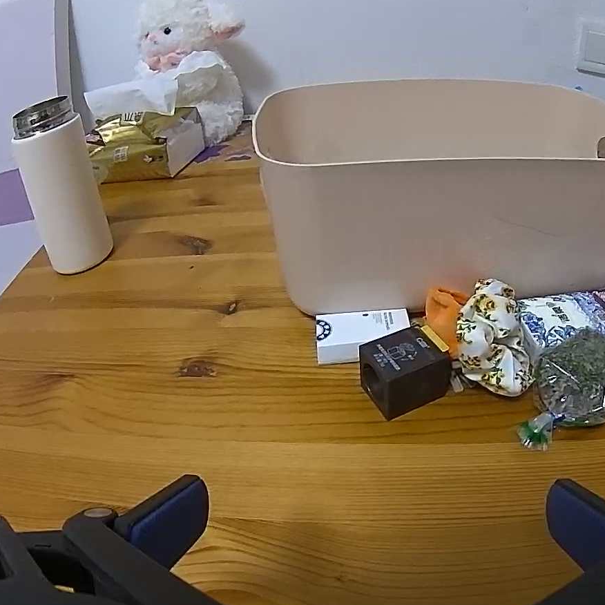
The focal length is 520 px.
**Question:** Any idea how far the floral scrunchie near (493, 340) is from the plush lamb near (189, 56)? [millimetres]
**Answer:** 550 millimetres

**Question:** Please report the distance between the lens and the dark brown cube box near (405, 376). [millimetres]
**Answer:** 262 millimetres

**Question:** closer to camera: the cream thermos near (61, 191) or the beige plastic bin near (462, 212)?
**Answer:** the beige plastic bin

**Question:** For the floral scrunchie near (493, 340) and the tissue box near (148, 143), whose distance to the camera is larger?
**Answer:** the tissue box

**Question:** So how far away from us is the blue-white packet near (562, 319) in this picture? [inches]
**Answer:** 12.1 inches

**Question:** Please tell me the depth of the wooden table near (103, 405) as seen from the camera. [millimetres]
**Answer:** 287 millimetres

